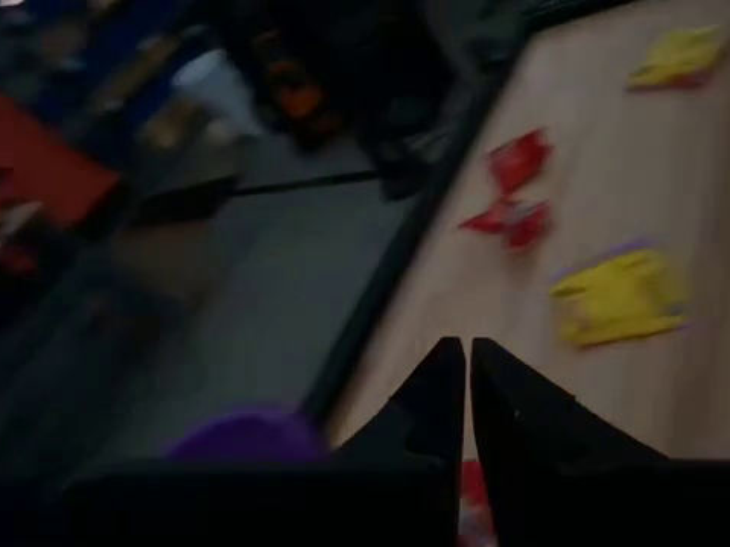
Say which of the red packet at [516, 160] and the yellow packet at [618, 297] is closer to the gripper's fingertips.
Answer:
yellow packet
Distance, please: fingertips to the purple bucket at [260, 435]. Report lengths in cm. Roughly is fine.
Answer:
19
